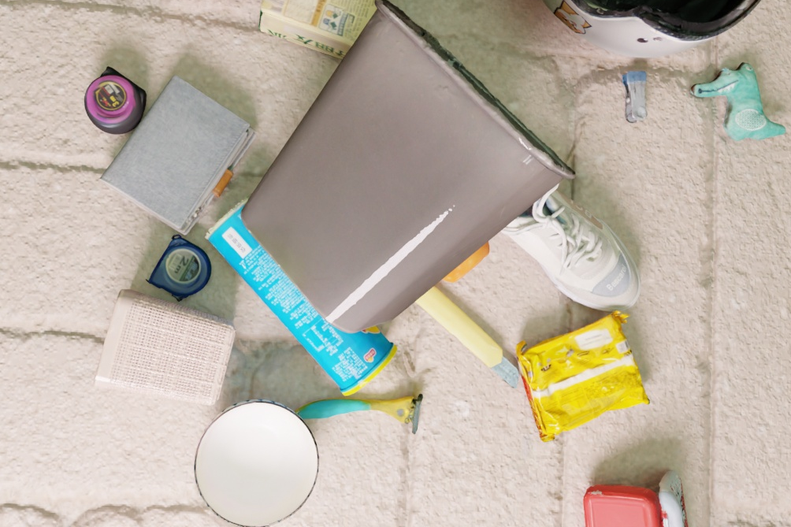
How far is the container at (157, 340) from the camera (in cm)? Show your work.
Edges: (106, 334), (228, 365)
Real size across the line of sight ~ 12.0 cm
Size in the image = sqrt((228 - 106)**2 + (365 - 334)**2) = 126 px
Focal length ~ 720 px
Depth = focal length * real size / size in the image = 720 * 12.0 / 126 = 68.6 cm
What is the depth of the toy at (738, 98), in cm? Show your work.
Edges: (722, 69), (759, 139)
Real size across the line of sight ~ 9.0 cm
Size in the image = sqrt((759 - 722)**2 + (139 - 69)**2) = 79 px
Depth = focal length * real size / size in the image = 720 * 9.0 / 79 = 82.0 cm
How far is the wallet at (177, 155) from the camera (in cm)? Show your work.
Edges: (217, 101), (142, 208)
Real size across the line of sight ~ 13.1 cm
Size in the image = sqrt((217 - 142)**2 + (208 - 101)**2) = 131 px
Depth = focal length * real size / size in the image = 720 * 13.1 / 131 = 72.0 cm
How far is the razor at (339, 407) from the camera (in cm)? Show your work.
Edges: (296, 411), (418, 427)
Real size across the line of sight ~ 12.4 cm
Size in the image = sqrt((418 - 296)**2 + (427 - 411)**2) = 123 px
Depth = focal length * real size / size in the image = 720 * 12.4 / 123 = 72.6 cm
